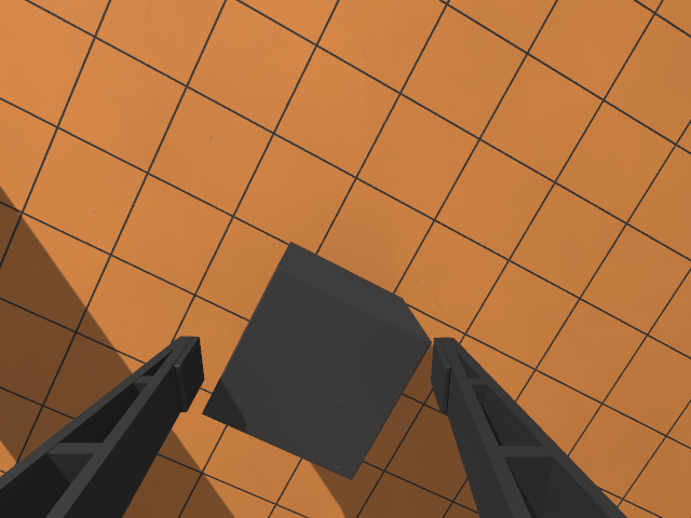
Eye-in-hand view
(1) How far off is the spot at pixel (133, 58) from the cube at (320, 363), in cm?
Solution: 13.2 cm
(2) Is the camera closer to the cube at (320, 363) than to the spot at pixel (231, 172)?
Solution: yes
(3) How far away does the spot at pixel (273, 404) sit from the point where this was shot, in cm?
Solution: 13.5 cm
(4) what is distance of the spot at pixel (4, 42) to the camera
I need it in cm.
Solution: 16.2 cm
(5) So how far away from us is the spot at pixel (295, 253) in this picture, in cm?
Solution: 16.0 cm
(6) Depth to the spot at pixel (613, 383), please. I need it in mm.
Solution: 198 mm
